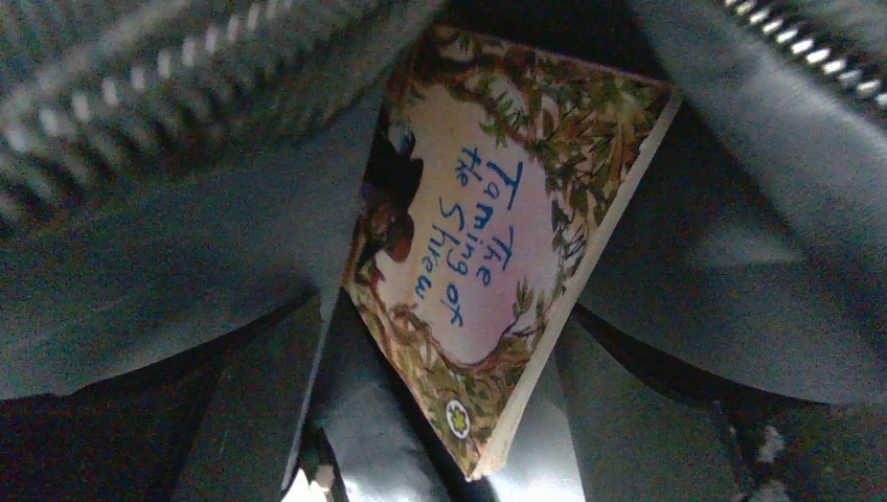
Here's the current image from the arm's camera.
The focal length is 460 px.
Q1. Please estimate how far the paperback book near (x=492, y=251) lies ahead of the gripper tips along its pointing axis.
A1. The forward distance from the fingertips along the gripper's axis to the paperback book near (x=492, y=251) is 0.009 meters.

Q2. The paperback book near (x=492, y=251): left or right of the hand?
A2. The paperback book near (x=492, y=251) is positioned to the gripper's right.

